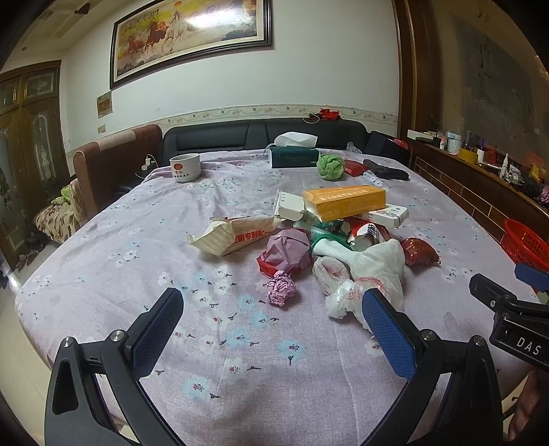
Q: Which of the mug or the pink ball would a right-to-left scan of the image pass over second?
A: the mug
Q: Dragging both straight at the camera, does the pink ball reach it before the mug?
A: yes
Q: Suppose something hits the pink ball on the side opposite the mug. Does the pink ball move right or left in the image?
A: left
